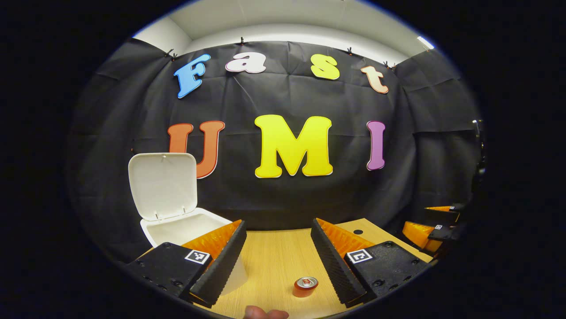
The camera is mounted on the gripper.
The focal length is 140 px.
Prompt: What is the true 3D distance from pixel (387, 130) to pixel (162, 172)? I need it in cm. Round it.
Response: 102 cm

Prompt: Let me know the depth of pixel (265, 266). I need it in cm. Round it.
Response: 39 cm

Prompt: Can you tell me whether pixel (162, 172) or pixel (253, 236) is closer to the camera?
Response: pixel (162, 172)

Prompt: From where this photo was taken, how far away is pixel (336, 153)? I need it in cm. Round it.
Response: 63 cm

Prompt: Pixel (267, 161) is how far from the camera? I need it in cm. Round it.
Response: 60 cm

Prompt: At what distance from the camera does pixel (278, 226) appear? I need it in cm. Round it.
Response: 64 cm

Prompt: Camera distance of pixel (387, 130)? I need it in cm. Round it.
Response: 64 cm

